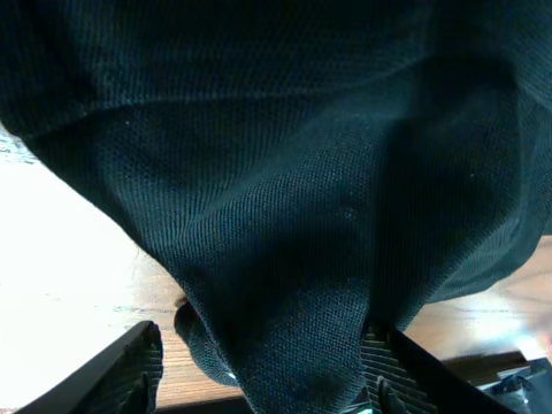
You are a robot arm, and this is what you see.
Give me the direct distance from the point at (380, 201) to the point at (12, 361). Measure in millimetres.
138 millimetres
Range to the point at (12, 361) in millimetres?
129 millimetres
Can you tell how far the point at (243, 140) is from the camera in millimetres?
72 millimetres
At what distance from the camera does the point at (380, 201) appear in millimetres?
105 millimetres
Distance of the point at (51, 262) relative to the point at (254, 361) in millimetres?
62 millimetres
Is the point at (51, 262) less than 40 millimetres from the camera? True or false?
False
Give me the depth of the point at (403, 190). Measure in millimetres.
103 millimetres
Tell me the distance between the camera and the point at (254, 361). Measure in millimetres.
106 millimetres
